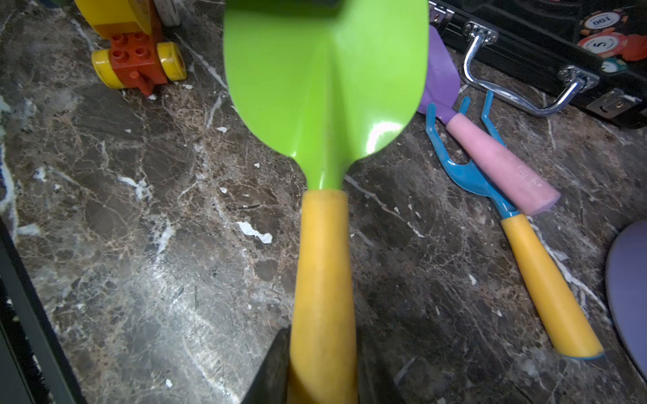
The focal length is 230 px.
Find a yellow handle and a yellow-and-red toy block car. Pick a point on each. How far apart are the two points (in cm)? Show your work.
Yellow handle: at (323, 266), depth ≈ 7.1 cm
Yellow-and-red toy block car: at (137, 60), depth ≈ 17.8 cm
Difference across the image ≈ 19.2 cm
Depth difference = 17.8 − 7.1 = 10.7 cm
Distance = √(difference across the image² + depth difference²) = √(19.2² + 10.7²) = 22.0 cm
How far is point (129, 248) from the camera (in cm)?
16.7
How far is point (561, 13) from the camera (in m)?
0.27
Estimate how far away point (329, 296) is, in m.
0.07
